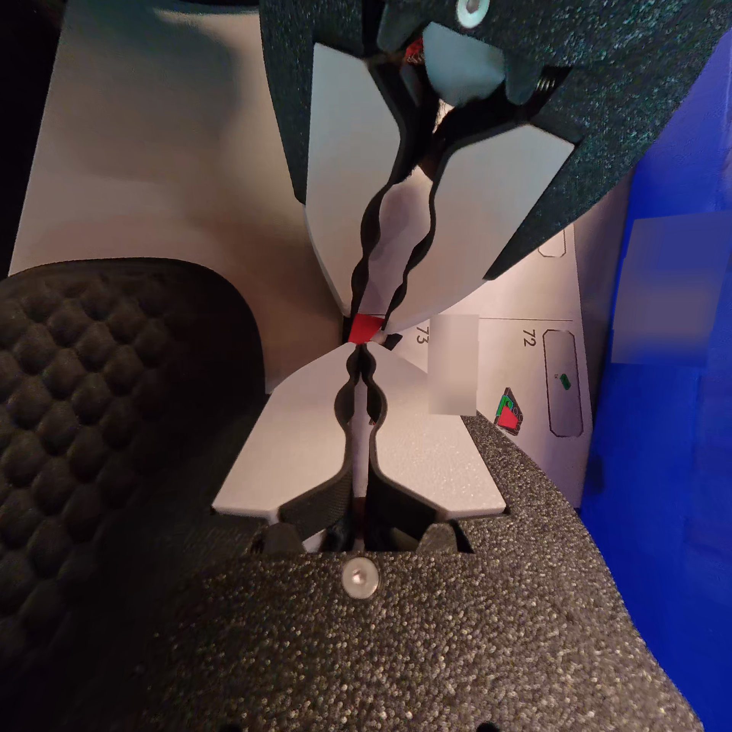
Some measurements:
Is it more than 90 millimeters from the camera to the point at (x=61, y=68)? (Y/N) Y
how far between the point at (x=110, y=178) and the point at (x=365, y=58)
[mm] Leave out the unit. 164
Who's closer to the camera, the point at (x=337, y=608) or the point at (x=184, y=105)? point at (x=337, y=608)
